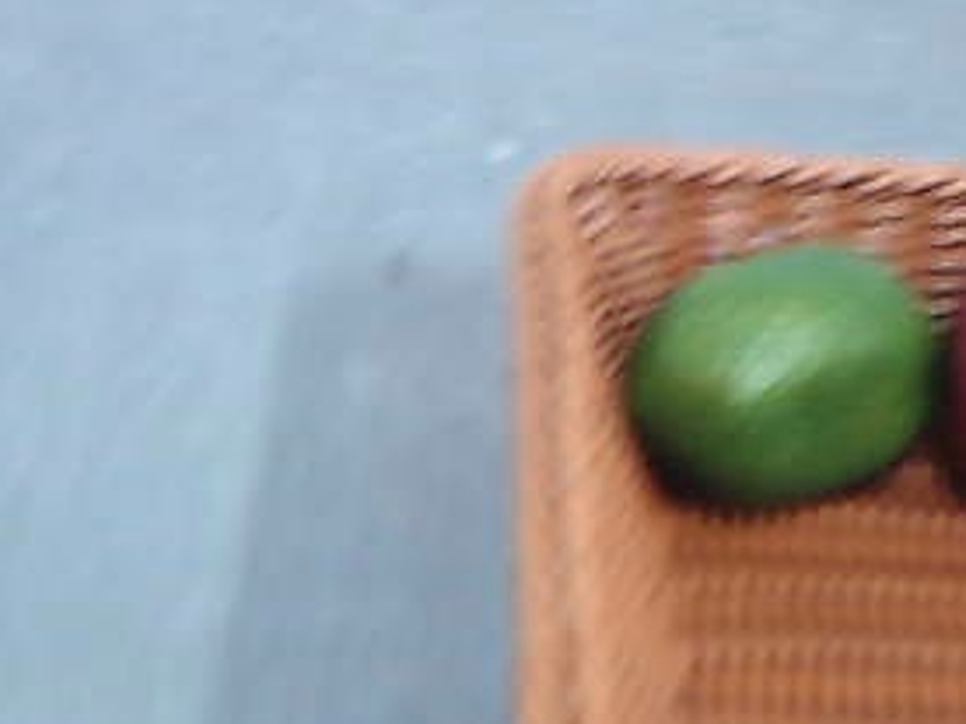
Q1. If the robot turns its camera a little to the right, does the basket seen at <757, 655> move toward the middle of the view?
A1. yes

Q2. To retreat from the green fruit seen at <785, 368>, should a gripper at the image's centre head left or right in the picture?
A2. left

